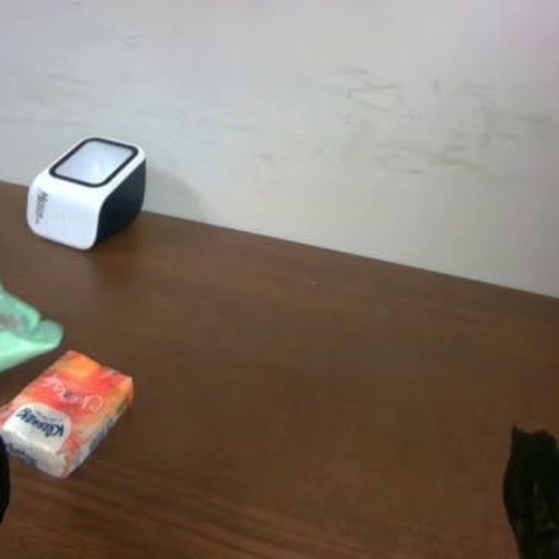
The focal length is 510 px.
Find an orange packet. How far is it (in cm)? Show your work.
Location: (55, 421)
Endpoints: (19, 456), (107, 368)
Span in the image = sqrt((107 - 19)^2 + (456 - 368)^2) = 124 px
Physical span: about 7.4 cm
Depth = focal length * physical span / span in the image = 510 * 7.4 / 124 = 30.4 cm
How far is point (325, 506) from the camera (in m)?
0.297
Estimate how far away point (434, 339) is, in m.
0.481
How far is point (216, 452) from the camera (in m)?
0.322
